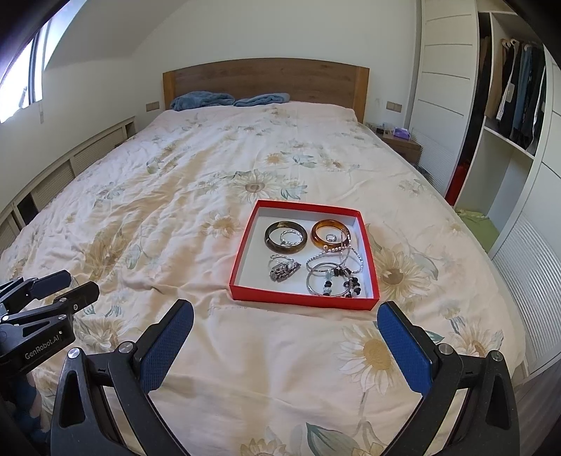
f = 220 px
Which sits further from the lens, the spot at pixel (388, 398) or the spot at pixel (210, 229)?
spot at pixel (210, 229)

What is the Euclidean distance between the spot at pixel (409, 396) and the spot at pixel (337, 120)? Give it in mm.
1458

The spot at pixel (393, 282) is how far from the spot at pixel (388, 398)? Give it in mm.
194

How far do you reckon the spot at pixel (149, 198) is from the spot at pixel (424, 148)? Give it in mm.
1966

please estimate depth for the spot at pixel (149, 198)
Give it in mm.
469

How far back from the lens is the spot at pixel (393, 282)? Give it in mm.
324

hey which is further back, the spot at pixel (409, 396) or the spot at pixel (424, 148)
spot at pixel (424, 148)

